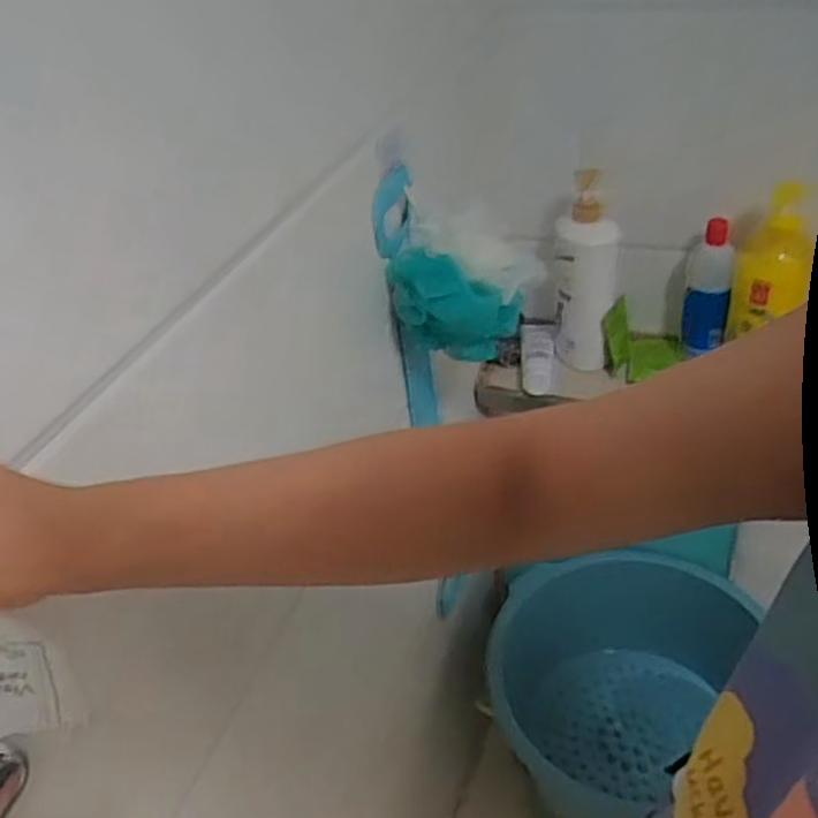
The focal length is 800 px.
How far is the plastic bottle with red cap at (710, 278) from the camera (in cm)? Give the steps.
Edge pixels: (714, 217), (699, 355)
Real span ≈ 18.1 cm
Span in the image = sqrt((714 - 699)^2 + (355 - 217)^2) = 139 px
Distance from the camera = focal length * real span / span in the image = 800 * 18.1 / 139 = 104.2 cm
